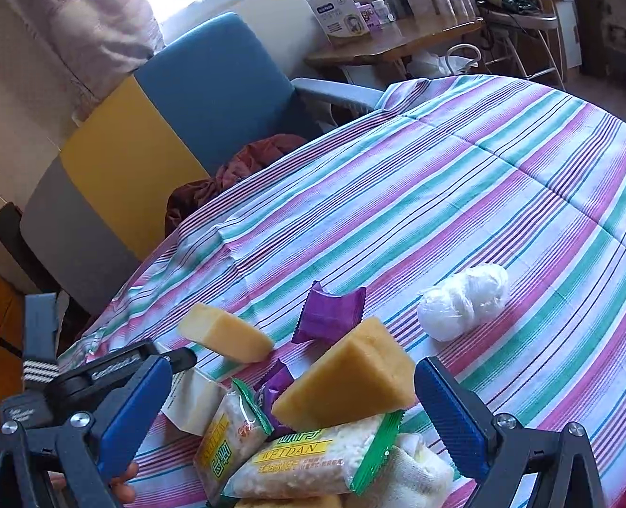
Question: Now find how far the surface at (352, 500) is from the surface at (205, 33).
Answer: Approximately 1.04m.

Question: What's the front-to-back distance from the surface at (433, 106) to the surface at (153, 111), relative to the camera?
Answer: Approximately 0.31m.

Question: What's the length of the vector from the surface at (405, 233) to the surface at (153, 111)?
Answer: Approximately 0.82m.

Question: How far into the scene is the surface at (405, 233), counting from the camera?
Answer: Approximately 0.27m.

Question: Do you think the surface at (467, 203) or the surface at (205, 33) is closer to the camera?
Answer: The surface at (467, 203).

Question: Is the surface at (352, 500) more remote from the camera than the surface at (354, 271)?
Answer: Nope.

